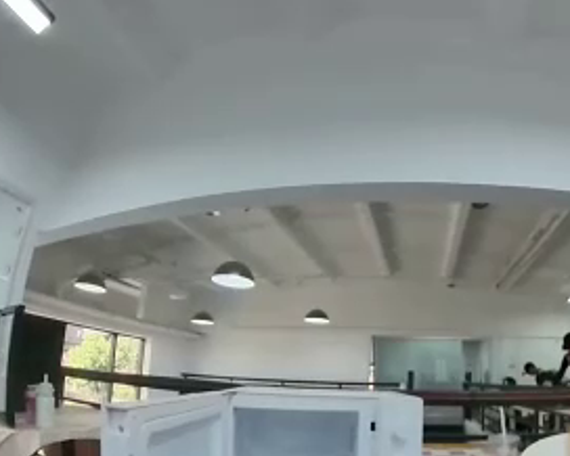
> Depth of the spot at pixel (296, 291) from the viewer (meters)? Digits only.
5.31
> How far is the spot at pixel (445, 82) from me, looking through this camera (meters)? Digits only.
1.91
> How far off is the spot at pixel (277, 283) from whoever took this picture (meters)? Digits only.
5.46
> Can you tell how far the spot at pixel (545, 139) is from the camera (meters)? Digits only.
1.52
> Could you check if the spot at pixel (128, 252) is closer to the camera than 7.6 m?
yep
